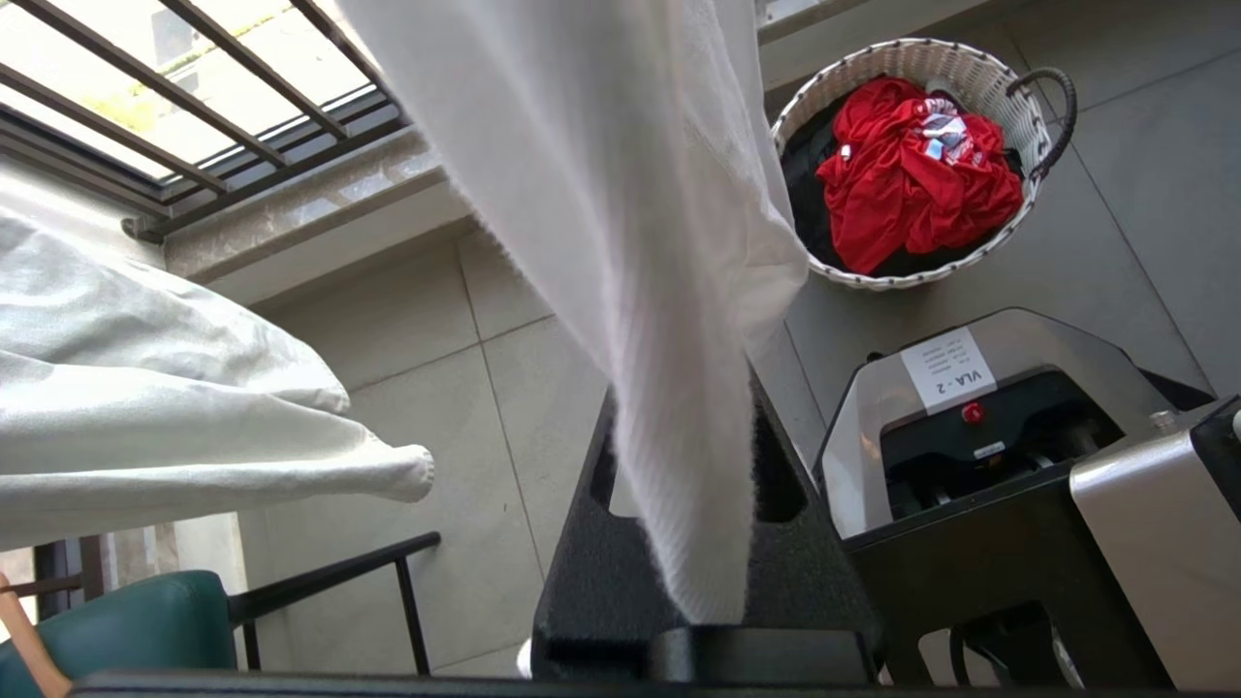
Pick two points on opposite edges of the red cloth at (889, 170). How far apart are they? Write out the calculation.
Physical size ≈ 24.9 cm
Opposite edges: (824, 190), (1002, 138)
Apparent size = √((1002 − 824)² + (190 − 138)²) = 185 px
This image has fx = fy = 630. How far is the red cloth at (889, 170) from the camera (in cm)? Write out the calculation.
Distance from the camera = focal length × physical size / apparent size = 630 × 24.9 / 185 = 84.8 cm
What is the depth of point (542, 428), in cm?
134.0
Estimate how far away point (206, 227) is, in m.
1.265
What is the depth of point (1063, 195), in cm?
115.2
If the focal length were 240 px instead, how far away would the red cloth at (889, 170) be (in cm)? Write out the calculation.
Distance from the camera = focal length × physical size / apparent size = 240 × 24.9 / 185 = 32.3 cm
